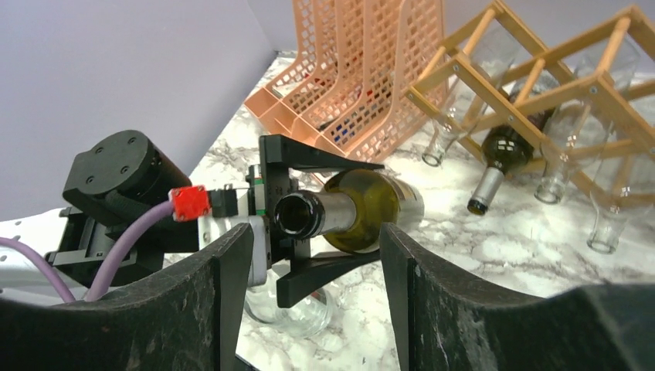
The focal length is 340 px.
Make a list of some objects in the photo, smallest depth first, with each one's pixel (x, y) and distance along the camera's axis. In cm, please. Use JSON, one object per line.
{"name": "dark wine bottle", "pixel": [350, 212], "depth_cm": 23.7}
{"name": "wooden wine rack", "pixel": [599, 86], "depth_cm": 34.5}
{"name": "clear glass cup", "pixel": [578, 132], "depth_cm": 40.8}
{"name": "clear glass cup", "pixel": [624, 192], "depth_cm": 43.9}
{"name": "dark wine bottle", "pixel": [505, 151], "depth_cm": 49.3}
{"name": "clear glass cup", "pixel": [494, 53], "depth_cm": 51.2}
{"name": "orange plastic basket", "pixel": [341, 94], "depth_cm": 73.2}

